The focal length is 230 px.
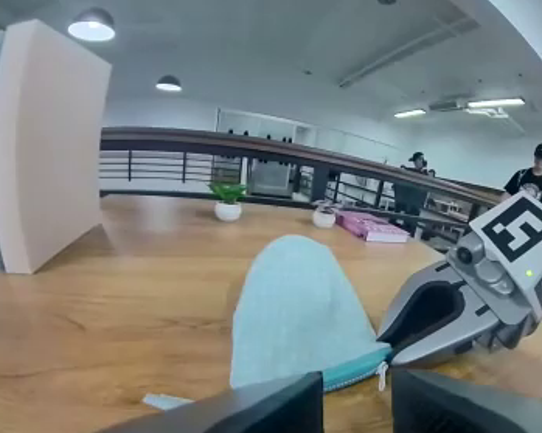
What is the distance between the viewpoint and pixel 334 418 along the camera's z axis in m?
0.13

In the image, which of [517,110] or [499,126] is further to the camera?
[499,126]

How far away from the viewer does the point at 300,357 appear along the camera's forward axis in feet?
0.58

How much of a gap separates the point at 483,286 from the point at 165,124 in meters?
6.86

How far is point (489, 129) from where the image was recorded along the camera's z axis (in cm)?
372.2

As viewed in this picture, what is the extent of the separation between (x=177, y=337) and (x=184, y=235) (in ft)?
0.97

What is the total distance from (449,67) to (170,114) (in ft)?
19.99

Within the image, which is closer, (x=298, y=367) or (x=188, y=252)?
(x=298, y=367)

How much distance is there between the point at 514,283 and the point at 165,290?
1.224 ft

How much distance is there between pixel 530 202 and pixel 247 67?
6185 mm

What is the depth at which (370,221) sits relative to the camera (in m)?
0.70

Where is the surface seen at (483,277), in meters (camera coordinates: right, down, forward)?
(0.173, 0.046, 0.136)

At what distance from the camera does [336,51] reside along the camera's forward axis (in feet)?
14.13

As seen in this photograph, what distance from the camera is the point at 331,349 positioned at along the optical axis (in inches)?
7.08

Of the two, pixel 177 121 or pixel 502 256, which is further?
pixel 177 121

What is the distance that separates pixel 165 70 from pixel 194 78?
683 millimetres

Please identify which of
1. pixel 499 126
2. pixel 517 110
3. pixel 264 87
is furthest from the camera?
pixel 264 87

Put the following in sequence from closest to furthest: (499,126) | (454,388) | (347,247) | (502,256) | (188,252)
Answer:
(454,388) → (502,256) → (188,252) → (347,247) → (499,126)

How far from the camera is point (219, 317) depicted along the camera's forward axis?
24.9cm

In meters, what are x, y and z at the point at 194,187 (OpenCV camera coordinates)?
(-1.926, -0.756, 6.249)

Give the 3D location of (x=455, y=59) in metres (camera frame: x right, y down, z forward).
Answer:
(2.800, -2.872, 2.879)

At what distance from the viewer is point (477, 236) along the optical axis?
152 millimetres

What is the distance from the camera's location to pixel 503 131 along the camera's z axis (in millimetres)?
3403
